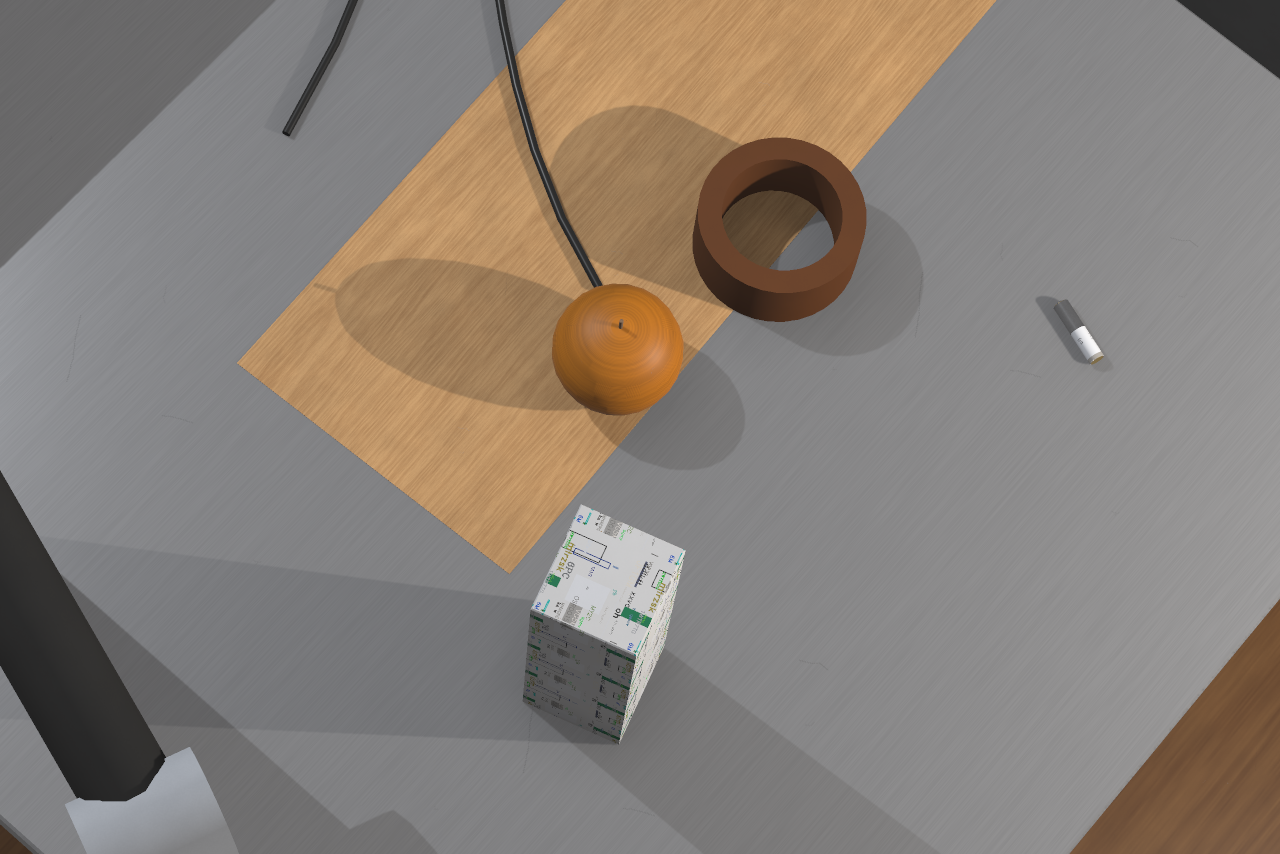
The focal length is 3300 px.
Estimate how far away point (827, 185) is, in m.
2.079
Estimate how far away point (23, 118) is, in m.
2.109
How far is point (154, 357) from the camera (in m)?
2.059
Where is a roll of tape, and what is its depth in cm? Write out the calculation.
Position in the image: (797, 178)
Endpoints: (763, 320), (796, 139)
Apparent size = sqrt((796 - 763)^2 + (320 - 139)^2) = 184 px
Real size ≈ 11.6 cm
Distance from the camera = focal length * real size / apparent size = 3300 * 11.6 / 184 = 208.0 cm
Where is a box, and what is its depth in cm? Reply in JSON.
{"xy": [600, 623], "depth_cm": 181.4}
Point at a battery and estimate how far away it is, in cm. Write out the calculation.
Position in the image: (1078, 331)
Endpoints: (1059, 301), (1097, 361)
Apparent size = sqrt((1097 - 1059)^2 + (361 - 301)^2) = 71 px
Real size ≈ 4.6 cm
Distance from the camera = focal length * real size / apparent size = 3300 * 4.6 / 71 = 213.8 cm
